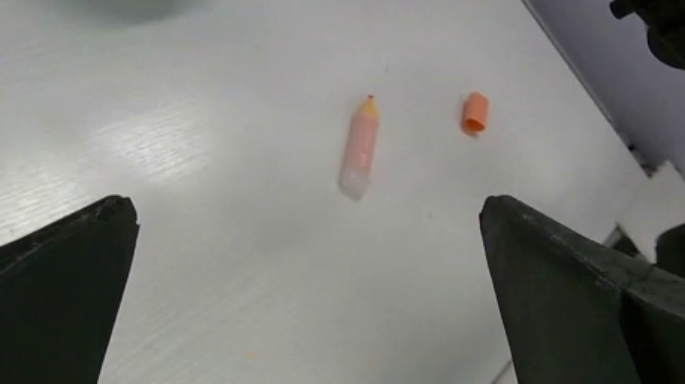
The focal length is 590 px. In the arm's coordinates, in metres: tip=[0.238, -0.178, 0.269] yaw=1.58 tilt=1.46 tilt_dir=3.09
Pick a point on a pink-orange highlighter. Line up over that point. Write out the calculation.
Pink-orange highlighter: pixel (364, 127)
Where the gripper would land: (107, 373)
Offset right in the image ≈ 0.177 m
Offset up in the image ≈ 0.218 m
Image right, in the arm's axes = (cos(yaw), sin(yaw)) = (cos(1.58), sin(1.58)) = (-0.009, 1.000)
Image up, in the arm's axes = (-sin(yaw), cos(yaw)) = (-1.000, -0.009)
Move = offset right * image right + offset up * image up = 0.177 * (-0.009, 1.000) + 0.218 * (-1.000, -0.009) = (-0.220, 0.175) m
Goal = tip + move = (0.238, -0.178) + (-0.220, 0.175) = (0.018, -0.003) m
Distance to move = sqrt((-0.220)^2 + 0.175^2) = 0.281 m
Lined up to begin with (within 0.02 m)? 0.281 >= 0.02, so no
